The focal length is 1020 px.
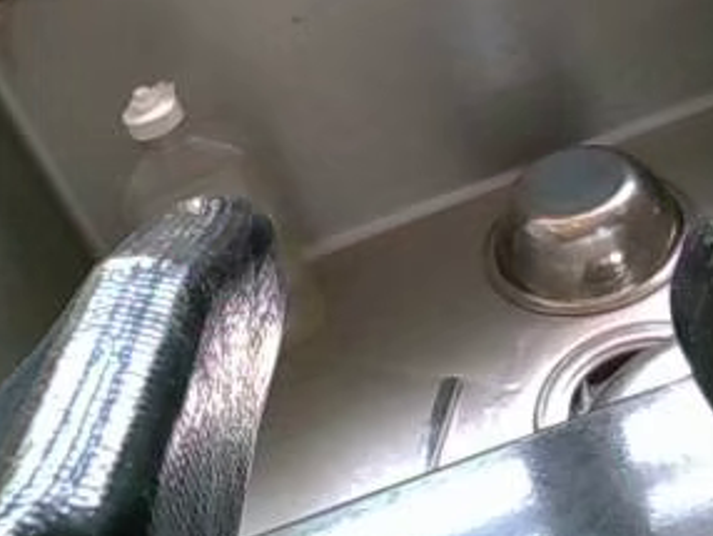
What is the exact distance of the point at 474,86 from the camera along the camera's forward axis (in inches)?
23.48

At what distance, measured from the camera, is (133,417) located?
0.065 m

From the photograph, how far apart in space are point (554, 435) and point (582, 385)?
1.143 ft

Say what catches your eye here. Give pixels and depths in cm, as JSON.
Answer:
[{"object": "bowl", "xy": [587, 225], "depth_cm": 53.0}, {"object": "bottle", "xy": [180, 168], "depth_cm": 51.9}]

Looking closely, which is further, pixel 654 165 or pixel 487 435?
pixel 654 165

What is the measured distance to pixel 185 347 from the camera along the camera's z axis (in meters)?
0.071

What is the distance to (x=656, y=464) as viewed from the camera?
14.3 centimetres

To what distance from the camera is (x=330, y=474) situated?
50.4 centimetres

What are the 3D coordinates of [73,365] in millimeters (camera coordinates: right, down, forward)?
(-19, 6, 68)

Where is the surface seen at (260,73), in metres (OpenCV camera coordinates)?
(-0.055, -0.112, 0.572)

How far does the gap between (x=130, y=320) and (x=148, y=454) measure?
0.012m

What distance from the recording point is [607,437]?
0.150 metres

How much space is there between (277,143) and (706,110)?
272 millimetres

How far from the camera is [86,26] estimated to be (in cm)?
54.0

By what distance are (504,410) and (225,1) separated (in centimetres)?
26.6

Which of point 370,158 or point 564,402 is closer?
point 564,402

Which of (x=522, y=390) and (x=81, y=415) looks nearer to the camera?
(x=81, y=415)

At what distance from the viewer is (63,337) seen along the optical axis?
0.071 m
